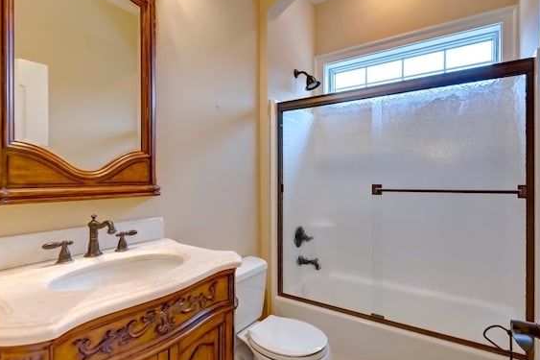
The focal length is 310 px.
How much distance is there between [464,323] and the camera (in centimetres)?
198

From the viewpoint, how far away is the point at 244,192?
2.05 metres

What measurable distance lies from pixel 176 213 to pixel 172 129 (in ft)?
1.43

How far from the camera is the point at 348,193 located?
2.50 m

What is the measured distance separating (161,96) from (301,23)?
1659mm

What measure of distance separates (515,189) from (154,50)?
2.16 meters

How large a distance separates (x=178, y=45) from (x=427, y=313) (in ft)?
7.52

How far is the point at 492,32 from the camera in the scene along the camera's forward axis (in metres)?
2.21

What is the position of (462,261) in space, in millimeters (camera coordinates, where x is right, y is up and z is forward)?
(1363, -579, 2175)

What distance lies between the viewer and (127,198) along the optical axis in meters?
1.39

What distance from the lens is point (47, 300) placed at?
0.74m

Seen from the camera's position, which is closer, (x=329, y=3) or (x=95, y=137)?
(x=95, y=137)

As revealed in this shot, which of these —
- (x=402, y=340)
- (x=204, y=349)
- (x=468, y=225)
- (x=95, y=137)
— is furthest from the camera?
(x=468, y=225)

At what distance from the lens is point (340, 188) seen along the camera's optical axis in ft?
8.33

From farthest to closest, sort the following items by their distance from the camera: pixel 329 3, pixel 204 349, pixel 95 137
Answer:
pixel 329 3 > pixel 95 137 > pixel 204 349

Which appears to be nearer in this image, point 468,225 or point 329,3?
point 468,225

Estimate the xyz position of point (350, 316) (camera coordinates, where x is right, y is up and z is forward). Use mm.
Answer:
(505, -857, 1914)

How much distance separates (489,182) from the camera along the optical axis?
207 centimetres

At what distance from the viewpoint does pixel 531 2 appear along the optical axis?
1643mm

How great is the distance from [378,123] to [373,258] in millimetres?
1015

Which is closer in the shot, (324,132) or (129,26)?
(129,26)

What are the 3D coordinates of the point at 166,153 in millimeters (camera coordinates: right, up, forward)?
(-524, 134, 1555)

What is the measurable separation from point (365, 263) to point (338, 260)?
227 mm
